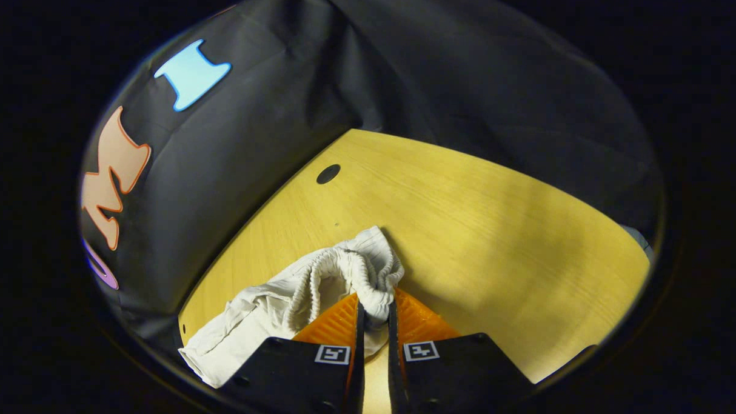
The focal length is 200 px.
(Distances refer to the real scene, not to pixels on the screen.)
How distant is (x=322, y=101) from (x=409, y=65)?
0.896ft

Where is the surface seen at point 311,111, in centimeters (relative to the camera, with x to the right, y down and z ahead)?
(-13.1, -25.1, 38.7)

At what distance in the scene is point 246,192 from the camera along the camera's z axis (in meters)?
0.398

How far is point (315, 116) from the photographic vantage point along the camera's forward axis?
0.401 meters

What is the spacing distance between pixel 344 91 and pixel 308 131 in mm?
149

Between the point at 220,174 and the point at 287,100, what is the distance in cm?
23.4

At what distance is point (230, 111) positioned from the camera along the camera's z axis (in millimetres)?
275

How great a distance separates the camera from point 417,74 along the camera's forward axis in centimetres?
40.1

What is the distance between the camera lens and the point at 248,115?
30.5 centimetres

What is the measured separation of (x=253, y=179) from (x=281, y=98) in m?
0.218

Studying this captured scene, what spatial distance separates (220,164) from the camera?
321 mm

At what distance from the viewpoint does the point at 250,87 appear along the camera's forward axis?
27.1 cm

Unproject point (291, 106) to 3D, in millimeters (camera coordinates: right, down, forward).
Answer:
(-169, -253, 351)

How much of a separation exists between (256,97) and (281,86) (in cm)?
6.1

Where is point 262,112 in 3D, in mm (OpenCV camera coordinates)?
(-225, -227, 319)

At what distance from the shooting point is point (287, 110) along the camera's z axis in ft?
1.145

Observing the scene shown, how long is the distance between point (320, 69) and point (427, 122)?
1.109ft

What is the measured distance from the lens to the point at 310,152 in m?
0.450
